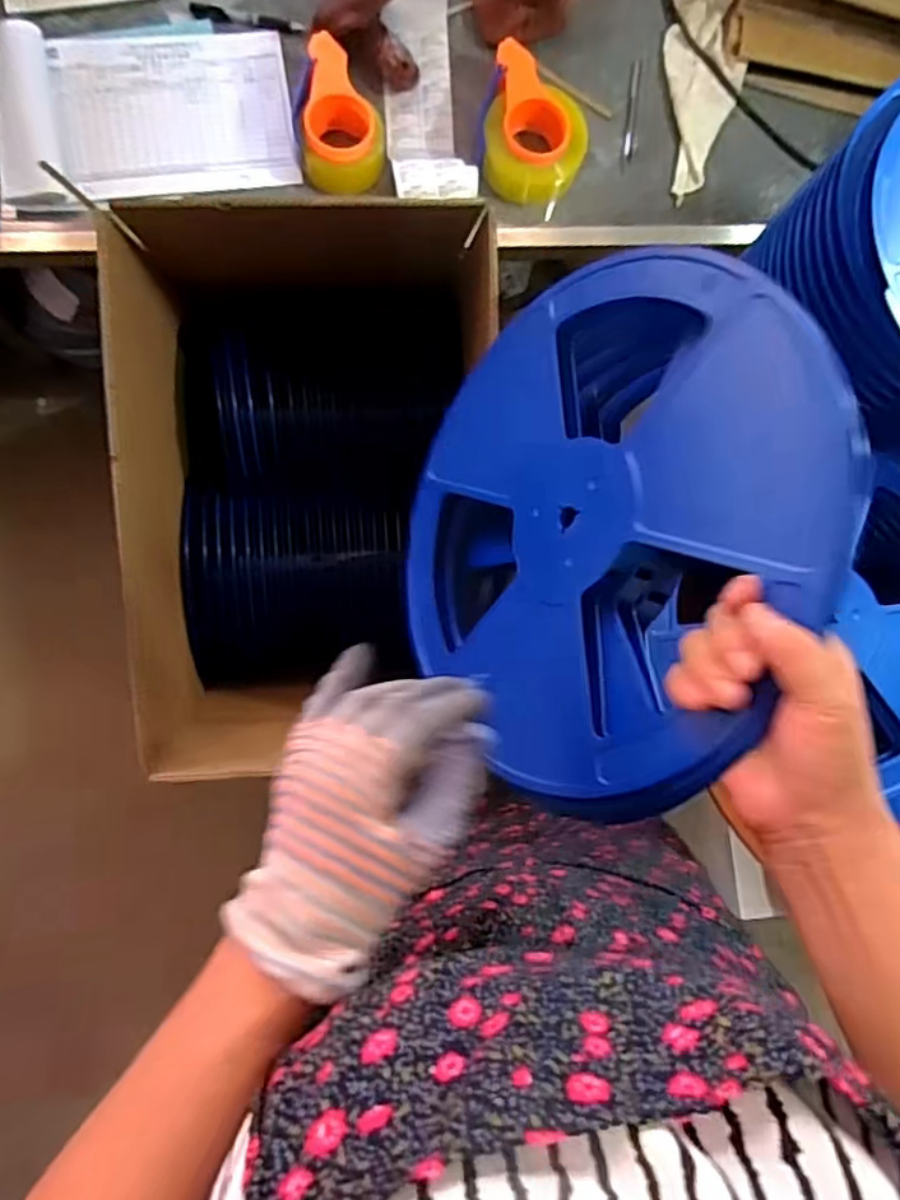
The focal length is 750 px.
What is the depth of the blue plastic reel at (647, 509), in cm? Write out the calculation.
Edge pixels: (636, 249), (636, 818)
True size across the line of sight ~ 35.1 cm
Size in pixels = 818 - 249 = 569 px
Distance from the camera = focal length * true size / size in pixels = 750 * 35.1 / 569 = 46.3 cm
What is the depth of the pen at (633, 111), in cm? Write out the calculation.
Edge pixels: (637, 59), (627, 163)
True size across the line of sight ~ 13.5 cm
Size in pixels = sqrt((637 - 627)**2 + (163 - 59)**2) = 104 px
Distance from the camera = focal length * true size / size in pixels = 750 * 13.5 / 104 = 97.4 cm
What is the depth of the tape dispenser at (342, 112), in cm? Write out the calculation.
Edge pixels: (326, 31), (325, 194)
True size across the line of sight ~ 19.4 cm
Size in pixels = sqrt((326 - 325)**2 + (194 - 31)**2) = 163 px
Distance from the camera = focal length * true size / size in pixels = 750 * 19.4 / 163 = 89.3 cm
